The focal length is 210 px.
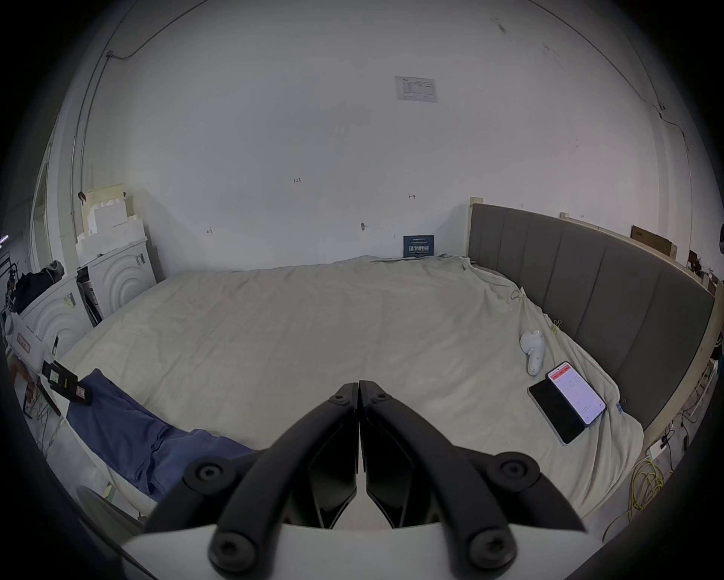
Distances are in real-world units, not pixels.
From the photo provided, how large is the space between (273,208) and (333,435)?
123.7 cm

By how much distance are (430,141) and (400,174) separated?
0.26m

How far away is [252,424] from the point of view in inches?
12.11

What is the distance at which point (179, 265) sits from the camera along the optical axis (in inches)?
47.68

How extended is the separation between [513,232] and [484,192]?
54.0 cm

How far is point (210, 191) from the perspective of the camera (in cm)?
101.5

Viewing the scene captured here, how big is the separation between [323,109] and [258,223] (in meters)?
0.74

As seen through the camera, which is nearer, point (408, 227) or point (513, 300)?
point (513, 300)

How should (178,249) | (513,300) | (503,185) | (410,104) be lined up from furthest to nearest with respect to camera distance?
(178,249)
(503,185)
(410,104)
(513,300)

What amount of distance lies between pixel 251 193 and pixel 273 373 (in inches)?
41.53

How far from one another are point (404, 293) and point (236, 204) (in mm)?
1081

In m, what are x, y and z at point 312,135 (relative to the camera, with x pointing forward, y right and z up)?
(0.919, -0.266, 0.817)

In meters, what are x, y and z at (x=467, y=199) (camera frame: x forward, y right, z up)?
(1.055, 0.593, 0.514)

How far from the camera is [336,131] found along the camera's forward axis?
91.5 centimetres

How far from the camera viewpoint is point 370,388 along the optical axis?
0.312 feet

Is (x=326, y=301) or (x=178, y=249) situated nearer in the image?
(x=326, y=301)

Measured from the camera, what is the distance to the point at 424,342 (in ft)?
1.60

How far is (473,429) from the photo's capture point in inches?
11.12

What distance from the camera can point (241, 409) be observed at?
0.33 metres

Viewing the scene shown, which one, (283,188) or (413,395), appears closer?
(413,395)

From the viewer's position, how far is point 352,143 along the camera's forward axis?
3.097 ft

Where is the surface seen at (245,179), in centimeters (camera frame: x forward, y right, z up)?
(100.4, -66.8, 63.3)

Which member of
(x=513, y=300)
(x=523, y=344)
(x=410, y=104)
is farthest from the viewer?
(x=410, y=104)
